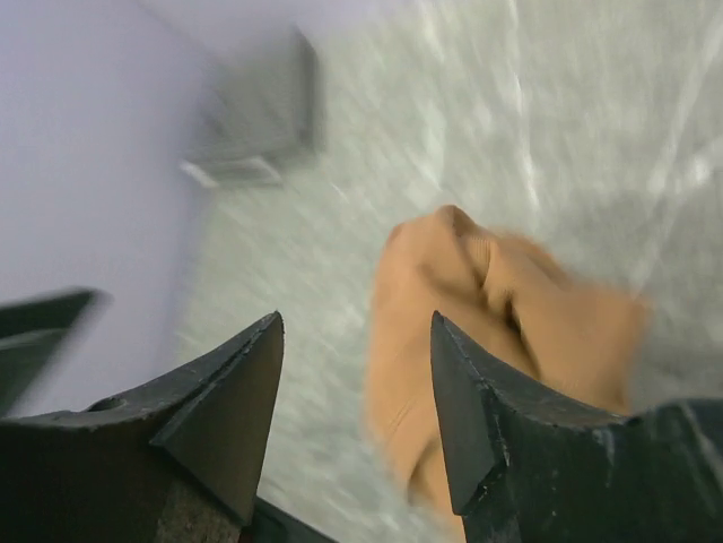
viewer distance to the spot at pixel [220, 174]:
83 centimeters.
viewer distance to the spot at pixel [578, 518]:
5 centimeters.
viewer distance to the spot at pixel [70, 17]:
68 centimeters.
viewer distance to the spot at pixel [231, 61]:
86 centimeters.
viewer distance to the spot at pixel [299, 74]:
73 centimeters.
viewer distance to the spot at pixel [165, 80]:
80 centimeters.
